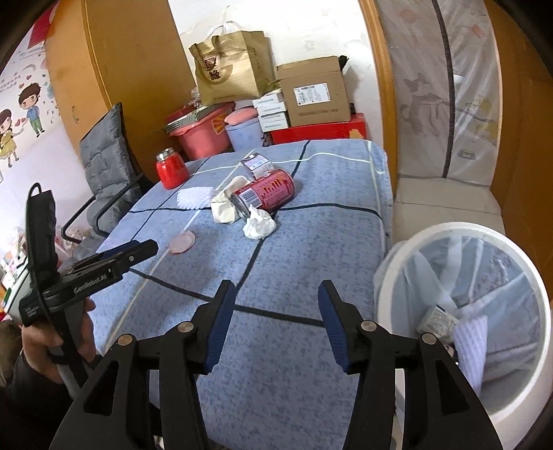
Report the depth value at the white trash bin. Looks like 216 millimeters.
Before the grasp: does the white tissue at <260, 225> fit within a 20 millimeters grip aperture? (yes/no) no
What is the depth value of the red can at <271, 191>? I'd estimate 294 millimeters.
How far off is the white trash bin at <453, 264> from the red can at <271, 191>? roughly 285 millimeters
